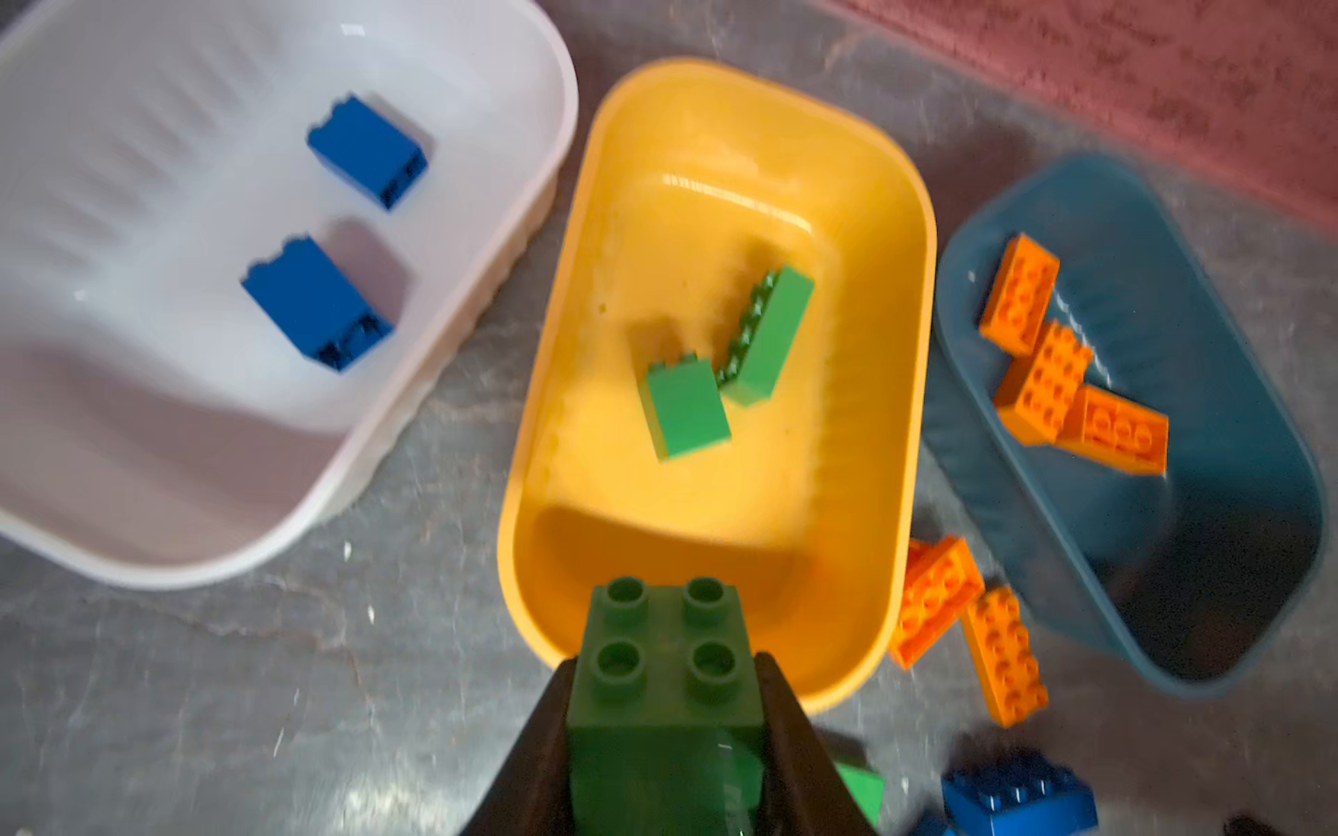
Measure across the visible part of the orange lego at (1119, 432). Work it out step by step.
True span ≈ 3.9 cm
Edges: (1107, 464), (1132, 401)
Apparent span = √((1132 − 1107)² + (464 − 401)²) = 68 px
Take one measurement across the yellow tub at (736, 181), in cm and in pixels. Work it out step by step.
True span ≈ 16.3 cm
Edges: (539, 347), (920, 415)
Apparent span = √((920 − 539)² + (415 − 347)²) = 387 px
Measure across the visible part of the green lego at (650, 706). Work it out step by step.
True span ≈ 2.9 cm
Edges: (568, 706), (762, 706)
Apparent span = 762 − 568 = 194 px
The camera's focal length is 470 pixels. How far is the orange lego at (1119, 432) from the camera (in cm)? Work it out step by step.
Distance from the camera = focal length × true span ÷ apparent span = 470 × 3.9 ÷ 68 = 27.0 cm
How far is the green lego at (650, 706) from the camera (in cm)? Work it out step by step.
Distance from the camera = focal length × true span ÷ apparent span = 470 × 2.9 ÷ 194 = 7.0 cm
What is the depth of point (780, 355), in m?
0.231
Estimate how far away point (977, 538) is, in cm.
28.1
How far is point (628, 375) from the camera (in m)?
0.247
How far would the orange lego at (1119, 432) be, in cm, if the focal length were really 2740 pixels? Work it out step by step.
Distance from the camera = focal length × true span ÷ apparent span = 2740 × 3.9 ÷ 68 = 157.1 cm
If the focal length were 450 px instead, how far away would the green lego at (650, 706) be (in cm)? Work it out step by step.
Distance from the camera = focal length × true span ÷ apparent span = 450 × 2.9 ÷ 194 = 6.7 cm
